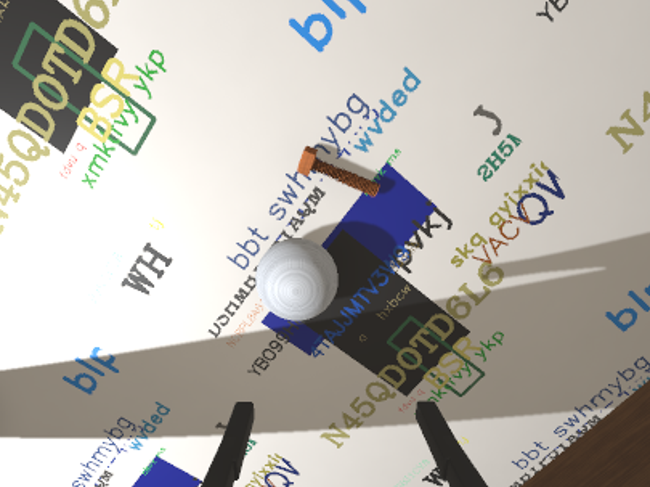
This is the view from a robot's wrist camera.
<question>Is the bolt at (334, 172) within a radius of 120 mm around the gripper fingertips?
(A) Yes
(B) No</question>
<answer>(B)</answer>
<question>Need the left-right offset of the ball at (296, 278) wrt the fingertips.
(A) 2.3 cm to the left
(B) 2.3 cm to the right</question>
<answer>(A)</answer>
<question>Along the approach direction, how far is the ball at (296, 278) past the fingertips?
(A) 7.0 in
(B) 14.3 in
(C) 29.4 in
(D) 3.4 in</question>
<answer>(D)</answer>
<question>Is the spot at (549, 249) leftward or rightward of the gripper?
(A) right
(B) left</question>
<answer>(A)</answer>
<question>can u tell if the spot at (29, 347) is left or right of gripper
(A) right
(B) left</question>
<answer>(B)</answer>
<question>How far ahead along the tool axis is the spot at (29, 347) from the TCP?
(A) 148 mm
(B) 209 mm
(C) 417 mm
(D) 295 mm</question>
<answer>(A)</answer>
